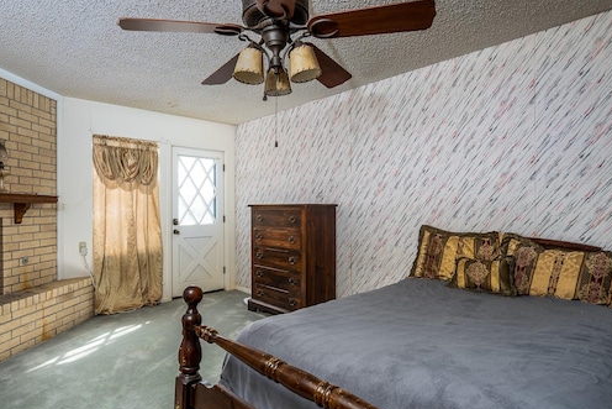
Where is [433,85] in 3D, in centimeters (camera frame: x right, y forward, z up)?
(106, 309, 100)

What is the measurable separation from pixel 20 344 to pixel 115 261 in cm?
124

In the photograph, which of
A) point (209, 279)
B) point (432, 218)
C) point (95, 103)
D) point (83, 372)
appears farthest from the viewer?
point (209, 279)

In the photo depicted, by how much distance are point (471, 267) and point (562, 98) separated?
130cm

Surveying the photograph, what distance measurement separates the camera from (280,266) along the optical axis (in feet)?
11.6

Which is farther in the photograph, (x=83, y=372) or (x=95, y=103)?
(x=95, y=103)

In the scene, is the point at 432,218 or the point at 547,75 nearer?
the point at 547,75

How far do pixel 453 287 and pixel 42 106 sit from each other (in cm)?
399

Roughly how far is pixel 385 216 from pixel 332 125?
116 centimetres

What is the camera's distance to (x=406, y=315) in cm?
175

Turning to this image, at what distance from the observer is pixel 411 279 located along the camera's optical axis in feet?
8.59

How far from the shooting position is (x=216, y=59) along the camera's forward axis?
2755mm

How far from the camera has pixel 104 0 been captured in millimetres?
1928

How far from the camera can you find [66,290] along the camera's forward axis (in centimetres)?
315

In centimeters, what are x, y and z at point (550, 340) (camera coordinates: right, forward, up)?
(93, 142, -52)

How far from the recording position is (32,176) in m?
3.15

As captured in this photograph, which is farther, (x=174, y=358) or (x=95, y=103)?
(x=95, y=103)

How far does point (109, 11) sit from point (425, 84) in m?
2.47

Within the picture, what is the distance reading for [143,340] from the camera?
2.93 meters

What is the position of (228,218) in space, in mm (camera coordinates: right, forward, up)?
(-1111, 4878, -196)

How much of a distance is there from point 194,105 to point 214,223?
63.3 inches

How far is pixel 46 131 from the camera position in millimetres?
3308

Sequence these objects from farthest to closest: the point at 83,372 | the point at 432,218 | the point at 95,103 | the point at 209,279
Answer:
the point at 209,279, the point at 95,103, the point at 432,218, the point at 83,372
